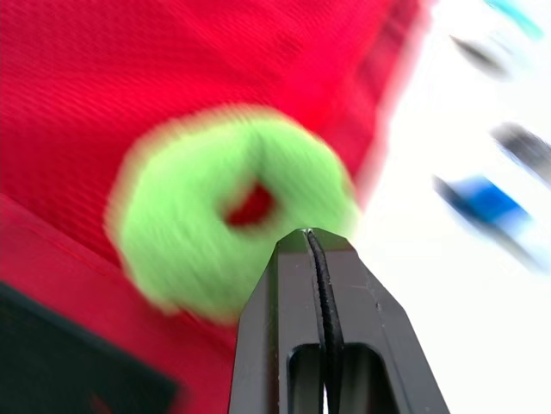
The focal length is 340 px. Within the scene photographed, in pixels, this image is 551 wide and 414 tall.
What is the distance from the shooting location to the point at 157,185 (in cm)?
8.9

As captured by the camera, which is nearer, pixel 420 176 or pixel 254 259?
pixel 254 259

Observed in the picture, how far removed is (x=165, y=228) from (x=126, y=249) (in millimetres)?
13

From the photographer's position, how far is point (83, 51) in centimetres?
13.9

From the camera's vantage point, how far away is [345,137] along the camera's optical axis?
165mm

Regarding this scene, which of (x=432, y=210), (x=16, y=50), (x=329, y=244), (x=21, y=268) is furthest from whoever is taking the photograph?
(x=432, y=210)

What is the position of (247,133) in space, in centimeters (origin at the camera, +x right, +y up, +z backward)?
(-0.9, 2.2, -10.3)

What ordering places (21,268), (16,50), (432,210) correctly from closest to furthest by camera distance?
(21,268)
(16,50)
(432,210)

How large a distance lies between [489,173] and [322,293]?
0.650 feet

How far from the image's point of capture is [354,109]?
0.563 feet

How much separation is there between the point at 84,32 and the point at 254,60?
74 mm

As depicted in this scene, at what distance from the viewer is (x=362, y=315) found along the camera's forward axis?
6.1 centimetres

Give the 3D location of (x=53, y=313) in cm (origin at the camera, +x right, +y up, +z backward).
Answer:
(-6.5, -3.1, -9.8)

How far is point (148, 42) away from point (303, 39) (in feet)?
0.254

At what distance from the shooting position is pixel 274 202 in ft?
0.348

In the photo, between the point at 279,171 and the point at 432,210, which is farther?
the point at 432,210

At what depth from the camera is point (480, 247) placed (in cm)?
19.2

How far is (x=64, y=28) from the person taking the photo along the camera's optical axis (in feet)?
0.462

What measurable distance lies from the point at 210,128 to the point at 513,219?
20.5 centimetres

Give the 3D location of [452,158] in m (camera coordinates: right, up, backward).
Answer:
(0.107, 0.030, -0.205)

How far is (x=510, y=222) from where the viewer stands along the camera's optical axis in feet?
0.691

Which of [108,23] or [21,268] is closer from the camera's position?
[21,268]

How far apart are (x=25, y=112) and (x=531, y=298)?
0.886 ft
